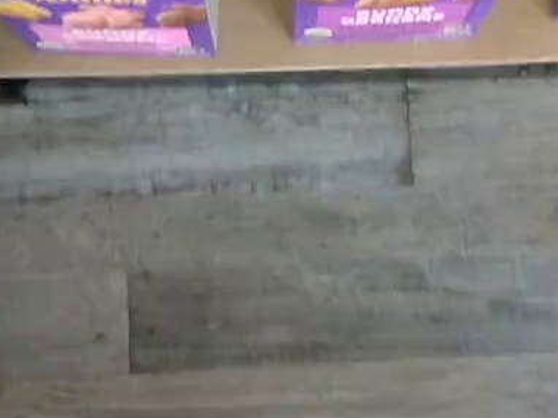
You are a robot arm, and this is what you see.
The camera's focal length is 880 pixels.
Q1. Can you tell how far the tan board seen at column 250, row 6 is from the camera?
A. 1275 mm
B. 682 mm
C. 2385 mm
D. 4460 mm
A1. B

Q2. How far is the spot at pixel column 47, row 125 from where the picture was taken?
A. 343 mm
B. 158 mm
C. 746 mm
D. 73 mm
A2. C

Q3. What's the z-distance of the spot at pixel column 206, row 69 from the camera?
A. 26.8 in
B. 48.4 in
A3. A

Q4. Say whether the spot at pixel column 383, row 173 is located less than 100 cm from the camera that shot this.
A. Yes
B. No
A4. A

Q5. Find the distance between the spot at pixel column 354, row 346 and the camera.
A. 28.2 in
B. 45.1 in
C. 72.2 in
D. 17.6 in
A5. A

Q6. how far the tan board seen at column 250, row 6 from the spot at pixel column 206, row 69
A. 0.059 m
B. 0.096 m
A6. A

